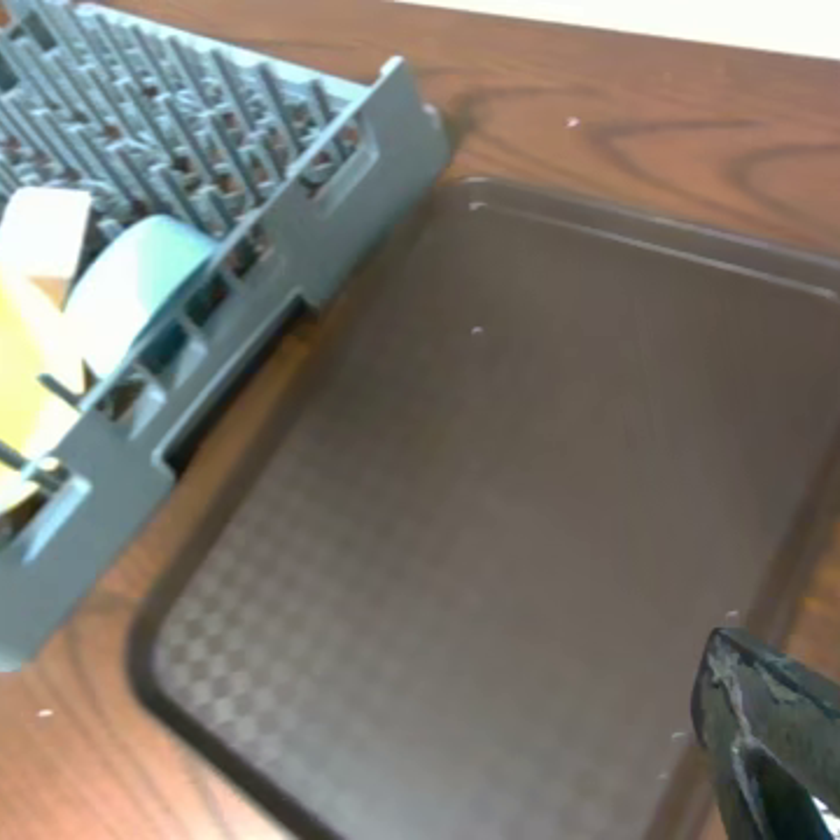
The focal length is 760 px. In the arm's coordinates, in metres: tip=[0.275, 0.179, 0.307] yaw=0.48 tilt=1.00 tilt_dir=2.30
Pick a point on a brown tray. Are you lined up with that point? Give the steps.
Brown tray: pixel (540, 493)
Spot straight below the gripper: (550, 810)
Gap right in the image ≈ 0.017 m
Gap up in the image ≈ 0.156 m
Image right, in the arm's axes = (cos(yaw), sin(yaw)) = (cos(0.48), sin(0.48)) = (0.887, 0.462)
Image up, in the arm's axes = (-sin(yaw), cos(yaw)) = (-0.462, 0.887)
Move = gap right * image right + gap up * image up = 0.017 * (0.887, 0.462) + 0.156 * (-0.462, 0.887) = (-0.057, 0.146) m
Target = tip + move = (0.275, 0.179) + (-0.057, 0.146) = (0.218, 0.325) m
Distance to move = sqrt((-0.057)^2 + 0.146^2) = 0.157 m
Lined up (within 0.02 m)? 0.157 >= 0.02, so no
